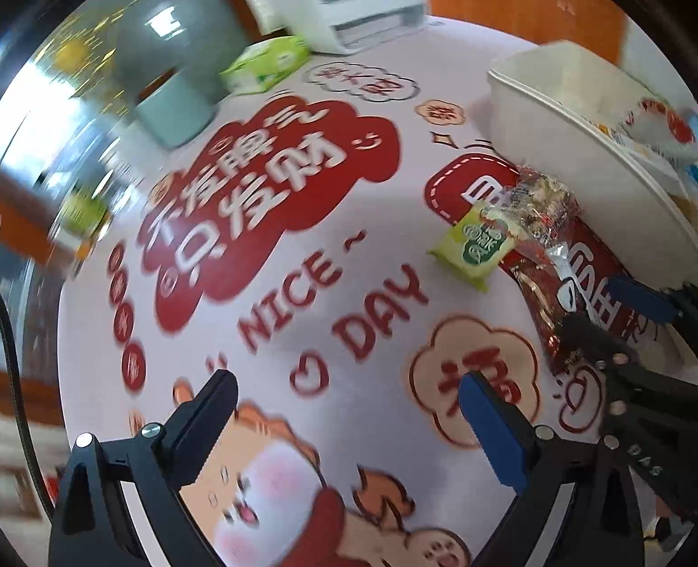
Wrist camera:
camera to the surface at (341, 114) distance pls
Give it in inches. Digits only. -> 11.0
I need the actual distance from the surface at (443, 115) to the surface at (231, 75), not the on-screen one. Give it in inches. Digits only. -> 14.2
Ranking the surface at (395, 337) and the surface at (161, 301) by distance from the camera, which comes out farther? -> surface at (161, 301)
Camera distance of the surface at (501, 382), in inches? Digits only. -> 5.7
